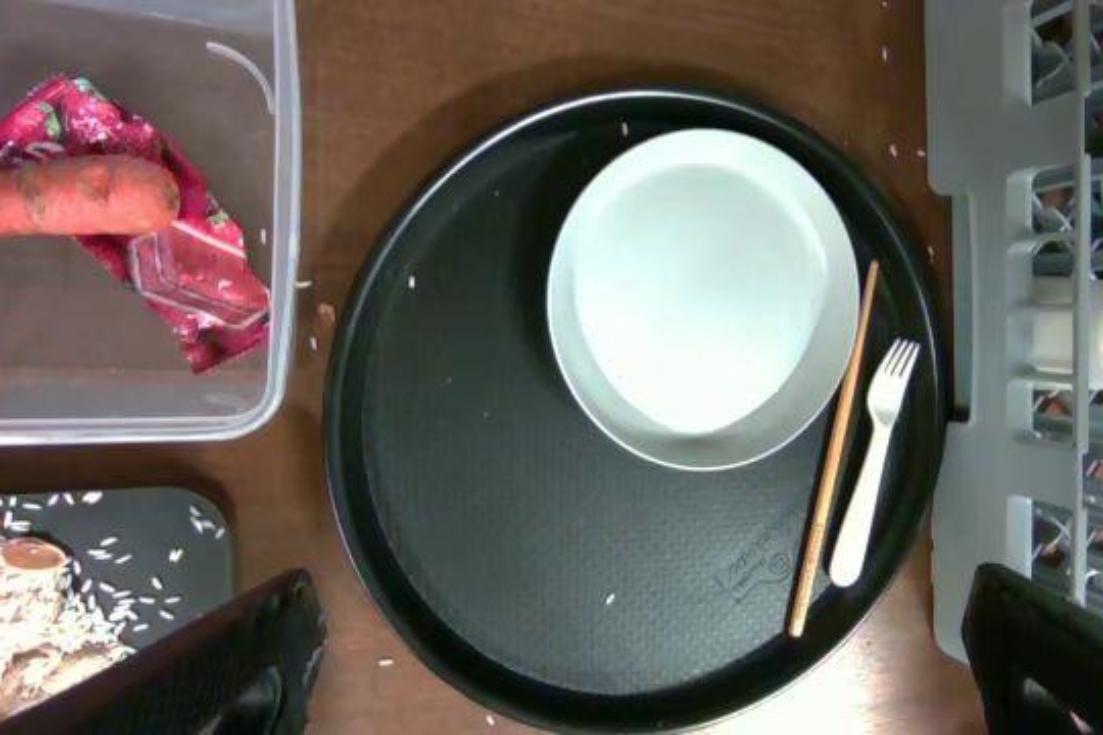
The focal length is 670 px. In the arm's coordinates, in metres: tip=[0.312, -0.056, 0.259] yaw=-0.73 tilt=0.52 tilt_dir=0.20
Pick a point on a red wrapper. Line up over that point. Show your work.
Red wrapper: at (182, 264)
Spot straight below the gripper: (483, 408)
Gap right in the image ≈ -0.131 m
Gap up in the image ≈ 0.069 m
Image right, in the arm's axes = (cos(yaw), sin(yaw)) = (cos(-0.73), sin(-0.73)) = (0.745, -0.667)
Image up, in the arm's axes = (-sin(yaw), cos(yaw)) = (0.667, 0.745)
Move = gap right * image right + gap up * image up = -0.131 * (0.745, -0.667) + 0.069 * (0.667, 0.745) = (-0.052, 0.139) m
New position = tip + move = (0.312, -0.056) + (-0.052, 0.139) = (0.260, 0.083) m
Distance to move = sqrt((-0.052)^2 + 0.139^2) = 0.148 m
Already lined up (within 0.02 m)? 0.148 >= 0.02, so no
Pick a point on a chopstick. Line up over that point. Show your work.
Chopstick: at (813, 550)
Spot straight below the gripper: (483, 408)
Gap right in the image ≈ 0.199 m
Gap up in the image ≈ -0.094 m
Image right, in the arm's axes = (cos(yaw), sin(yaw)) = (cos(-0.73), sin(-0.73)) = (0.745, -0.667)
Image up, in the arm's axes = (-sin(yaw), cos(yaw)) = (0.667, 0.745)
Move = gap right * image right + gap up * image up = 0.199 * (0.745, -0.667) + (-0.094) * (0.667, 0.745) = (0.086, -0.203) m
New position = tip + move = (0.312, -0.056) + (0.086, -0.203) = (0.398, -0.259) m
Distance to move = sqrt(0.086^2 + (-0.203)^2) = 0.220 m
Already lined up (within 0.02 m)? 0.220 >= 0.02, so no
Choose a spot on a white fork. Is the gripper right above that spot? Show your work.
White fork: at (889, 380)
Spot straight below the gripper: (483, 408)
Gap right in the image ≈ 0.250 m
Gap up in the image ≈ 0.012 m
Image right, in the arm's axes = (cos(yaw), sin(yaw)) = (cos(-0.73), sin(-0.73)) = (0.745, -0.667)
Image up, in the arm's axes = (-sin(yaw), cos(yaw)) = (0.667, 0.745)
Move = gap right * image right + gap up * image up = 0.250 * (0.745, -0.667) + 0.012 * (0.667, 0.745) = (0.194, -0.158) m
New position = tip + move = (0.312, -0.056) + (0.194, -0.158) = (0.506, -0.214) m
Distance to move = sqrt(0.194^2 + (-0.158)^2) = 0.250 m
Lined up (within 0.02 m)? 0.250 >= 0.02, so no
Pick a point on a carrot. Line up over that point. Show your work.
Carrot: at (90, 194)
Spot straight below the gripper: (483, 408)
Gap right in the image ≈ -0.157 m
Gap up in the image ≈ 0.093 m
Image right, in the arm's axes = (cos(yaw), sin(yaw)) = (cos(-0.73), sin(-0.73)) = (0.745, -0.667)
Image up, in the arm's axes = (-sin(yaw), cos(yaw)) = (0.667, 0.745)
Move = gap right * image right + gap up * image up = -0.157 * (0.745, -0.667) + 0.093 * (0.667, 0.745) = (-0.055, 0.174) m
New position = tip + move = (0.312, -0.056) + (-0.055, 0.174) = (0.257, 0.118) m
Distance to move = sqrt((-0.055)^2 + 0.174^2) = 0.182 m
Already lined up (within 0.02 m)? 0.182 >= 0.02, so no
